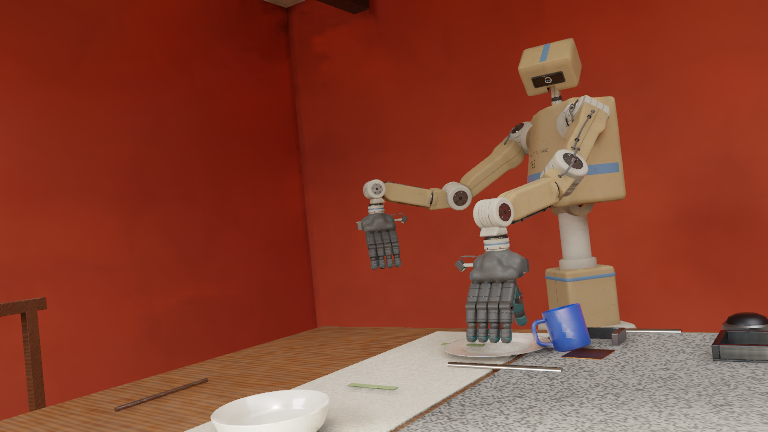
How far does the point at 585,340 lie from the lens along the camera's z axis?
140.3 centimetres

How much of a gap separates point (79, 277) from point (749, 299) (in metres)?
3.546

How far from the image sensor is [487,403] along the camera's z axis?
1.081 meters

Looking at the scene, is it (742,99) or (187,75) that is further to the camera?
(187,75)

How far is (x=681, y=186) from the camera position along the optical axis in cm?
334.6

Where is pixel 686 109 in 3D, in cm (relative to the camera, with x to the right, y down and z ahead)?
(162.4, -57.2, 331.5)

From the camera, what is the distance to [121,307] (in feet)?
11.613

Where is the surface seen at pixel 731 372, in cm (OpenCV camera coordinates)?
(63.0, 28.4, 112.0)

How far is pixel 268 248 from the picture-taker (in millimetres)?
4526

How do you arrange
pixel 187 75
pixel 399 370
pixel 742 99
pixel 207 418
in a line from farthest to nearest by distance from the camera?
pixel 187 75 → pixel 742 99 → pixel 399 370 → pixel 207 418

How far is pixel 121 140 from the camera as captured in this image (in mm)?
3635

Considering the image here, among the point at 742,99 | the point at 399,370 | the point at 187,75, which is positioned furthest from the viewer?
the point at 187,75

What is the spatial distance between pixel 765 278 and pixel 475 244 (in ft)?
5.350

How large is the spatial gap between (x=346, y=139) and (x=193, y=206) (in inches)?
49.23

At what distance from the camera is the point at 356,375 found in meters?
1.391

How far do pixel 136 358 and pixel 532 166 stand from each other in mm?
2605

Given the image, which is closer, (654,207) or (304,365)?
(304,365)

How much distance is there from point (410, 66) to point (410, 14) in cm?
35.5

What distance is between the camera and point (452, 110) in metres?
4.117

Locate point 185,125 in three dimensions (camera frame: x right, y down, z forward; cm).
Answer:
(-129.2, -58.9, 402.0)

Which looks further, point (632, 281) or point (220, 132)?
point (220, 132)

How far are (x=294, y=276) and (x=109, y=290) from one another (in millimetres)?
1508

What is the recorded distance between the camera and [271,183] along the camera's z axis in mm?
4612
